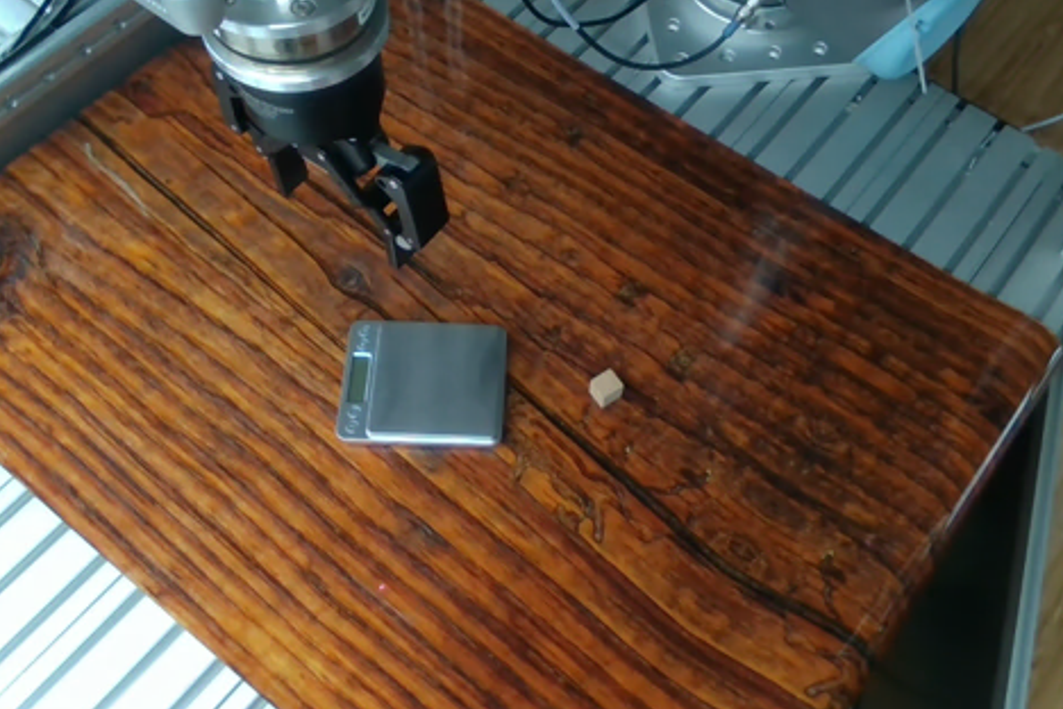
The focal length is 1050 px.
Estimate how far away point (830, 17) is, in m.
0.90
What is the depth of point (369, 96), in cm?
52.9
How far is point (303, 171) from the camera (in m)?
0.66
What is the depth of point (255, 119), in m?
0.53
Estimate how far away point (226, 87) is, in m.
0.59
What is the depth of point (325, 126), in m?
0.52
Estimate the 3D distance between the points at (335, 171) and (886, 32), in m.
0.52
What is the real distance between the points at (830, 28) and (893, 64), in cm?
6.7
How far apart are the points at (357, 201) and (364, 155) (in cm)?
3.4
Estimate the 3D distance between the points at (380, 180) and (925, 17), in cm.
50.3
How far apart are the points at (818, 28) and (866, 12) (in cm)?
6.5
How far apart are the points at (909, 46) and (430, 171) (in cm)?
49.4
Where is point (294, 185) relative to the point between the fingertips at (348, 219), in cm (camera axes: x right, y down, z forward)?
-3.6, -2.2, 1.1
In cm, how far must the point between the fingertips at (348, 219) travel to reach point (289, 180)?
4.5
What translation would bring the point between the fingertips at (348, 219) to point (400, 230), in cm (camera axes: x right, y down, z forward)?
4.0, 1.2, -5.7
